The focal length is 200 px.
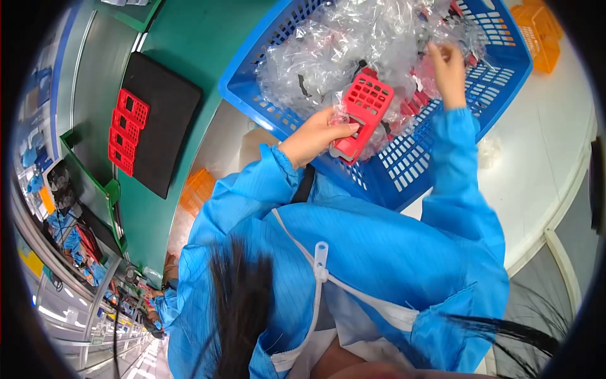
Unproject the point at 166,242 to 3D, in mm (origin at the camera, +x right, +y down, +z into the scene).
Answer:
(-631, 256, 665)

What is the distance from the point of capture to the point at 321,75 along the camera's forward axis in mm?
393

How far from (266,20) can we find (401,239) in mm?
368

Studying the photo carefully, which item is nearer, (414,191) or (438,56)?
(438,56)

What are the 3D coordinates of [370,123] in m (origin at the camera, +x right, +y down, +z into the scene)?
(0.087, -0.087, 0.256)

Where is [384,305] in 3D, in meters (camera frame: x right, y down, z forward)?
(0.050, 0.079, 0.103)

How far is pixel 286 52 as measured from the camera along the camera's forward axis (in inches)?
13.43

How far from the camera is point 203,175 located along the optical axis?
123.3cm

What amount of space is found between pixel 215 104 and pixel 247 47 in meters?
0.154

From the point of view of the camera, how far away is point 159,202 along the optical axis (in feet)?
1.643

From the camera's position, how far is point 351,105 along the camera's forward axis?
26.0 cm

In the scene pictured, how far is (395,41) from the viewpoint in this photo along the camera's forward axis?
34.5cm

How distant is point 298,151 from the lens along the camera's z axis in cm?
27.1

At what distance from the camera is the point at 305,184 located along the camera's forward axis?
0.380 metres

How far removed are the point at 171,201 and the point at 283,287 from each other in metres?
0.565

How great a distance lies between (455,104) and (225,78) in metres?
0.391

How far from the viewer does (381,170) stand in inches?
22.16

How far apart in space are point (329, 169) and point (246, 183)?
7.95 inches

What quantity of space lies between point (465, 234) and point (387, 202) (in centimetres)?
29.5
